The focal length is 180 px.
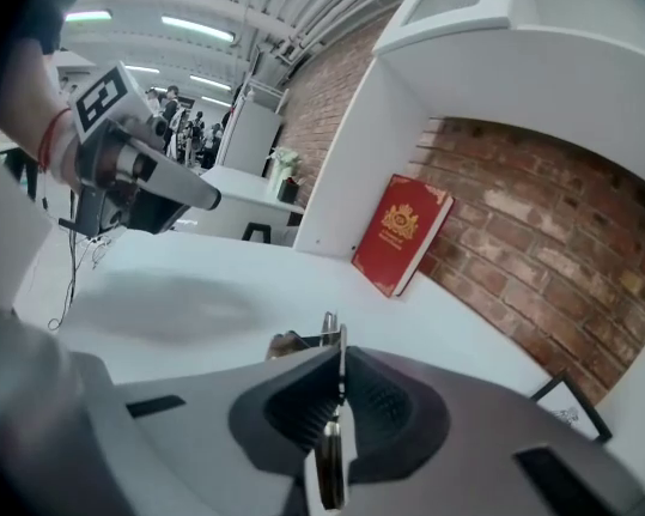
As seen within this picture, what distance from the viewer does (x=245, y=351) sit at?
0.601ft

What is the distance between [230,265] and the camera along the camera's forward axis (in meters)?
0.311

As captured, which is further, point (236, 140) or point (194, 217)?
point (236, 140)

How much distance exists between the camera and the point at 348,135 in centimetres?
35.1

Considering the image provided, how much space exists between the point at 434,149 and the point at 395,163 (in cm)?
16.3

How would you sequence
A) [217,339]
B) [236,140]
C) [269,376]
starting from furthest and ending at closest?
[236,140] → [217,339] → [269,376]

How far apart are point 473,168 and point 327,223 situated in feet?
1.390

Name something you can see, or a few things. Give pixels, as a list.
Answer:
- clip (329, 331)

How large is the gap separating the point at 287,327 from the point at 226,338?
3.10 inches

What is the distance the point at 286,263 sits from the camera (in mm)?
388

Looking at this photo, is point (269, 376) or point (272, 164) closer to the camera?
point (269, 376)

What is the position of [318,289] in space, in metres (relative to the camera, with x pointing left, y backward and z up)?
(0.007, -0.345, -0.060)

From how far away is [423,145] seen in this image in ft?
1.563

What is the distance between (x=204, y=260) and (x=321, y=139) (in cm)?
113.2

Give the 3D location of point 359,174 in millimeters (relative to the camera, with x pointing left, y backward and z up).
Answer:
(-88, -414, 209)

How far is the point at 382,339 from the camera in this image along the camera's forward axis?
269 millimetres

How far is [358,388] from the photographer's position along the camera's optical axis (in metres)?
0.090

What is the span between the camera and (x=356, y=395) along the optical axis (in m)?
0.092
